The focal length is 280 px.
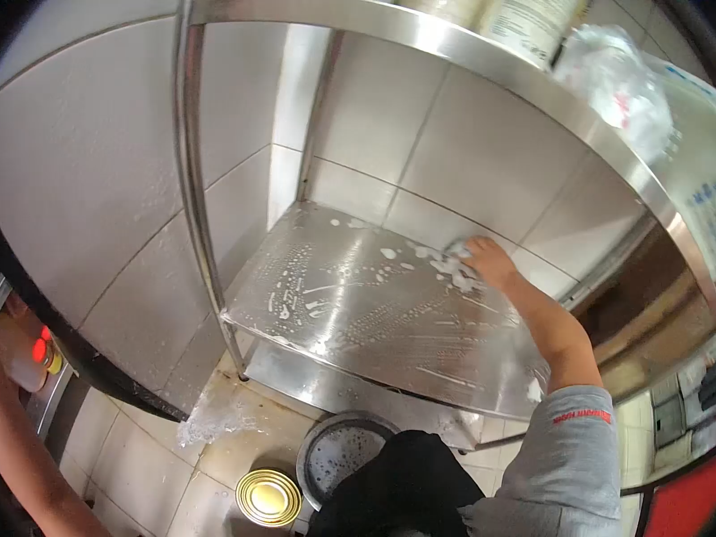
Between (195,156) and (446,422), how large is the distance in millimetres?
844

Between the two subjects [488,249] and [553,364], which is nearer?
[553,364]

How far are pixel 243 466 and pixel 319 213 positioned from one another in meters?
0.677

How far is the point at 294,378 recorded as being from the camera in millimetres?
679

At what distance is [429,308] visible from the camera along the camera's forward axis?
20.05 inches

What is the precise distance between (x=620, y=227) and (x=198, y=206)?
0.756 meters

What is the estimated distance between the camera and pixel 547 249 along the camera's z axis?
1.707ft

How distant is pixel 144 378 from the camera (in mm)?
366

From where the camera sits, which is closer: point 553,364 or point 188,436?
point 553,364

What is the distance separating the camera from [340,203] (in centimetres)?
60.9

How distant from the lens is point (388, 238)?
23.92 inches

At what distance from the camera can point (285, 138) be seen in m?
0.511

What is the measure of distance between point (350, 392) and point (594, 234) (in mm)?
735

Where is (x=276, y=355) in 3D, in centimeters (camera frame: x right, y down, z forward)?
(-22.2, 23.4, 69.6)

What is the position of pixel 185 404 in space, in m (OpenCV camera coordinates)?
(-0.445, 0.343, 0.538)

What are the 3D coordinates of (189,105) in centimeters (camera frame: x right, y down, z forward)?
(-12.9, -12.5, 15.3)

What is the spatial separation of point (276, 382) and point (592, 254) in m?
0.867

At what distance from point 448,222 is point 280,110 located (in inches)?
16.89

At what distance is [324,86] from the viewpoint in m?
0.403

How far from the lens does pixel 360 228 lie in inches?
23.80
